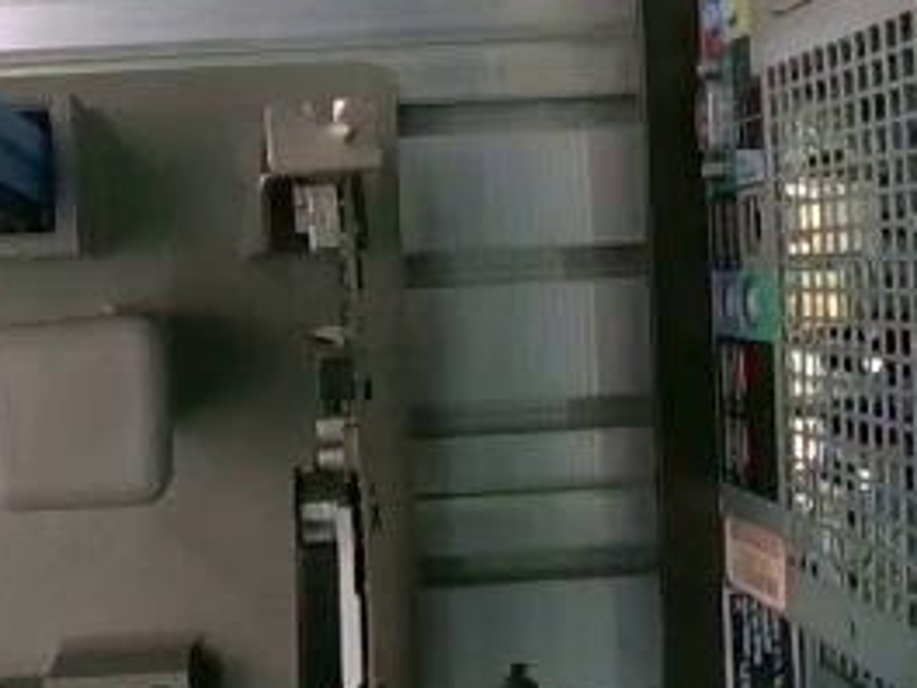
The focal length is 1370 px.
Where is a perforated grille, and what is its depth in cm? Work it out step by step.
Location: (870, 161)
Edges: (865, 28), (896, 621)
Apparent span = sqrt((896 - 865)^2 + (621 - 28)^2) = 594 px
Actual span ≈ 11.2 cm
Distance from the camera = focal length * actual span / apparent span = 1370 * 11.2 / 594 = 25.8 cm
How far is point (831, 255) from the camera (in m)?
0.27
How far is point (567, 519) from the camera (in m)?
0.36
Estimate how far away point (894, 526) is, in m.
0.25
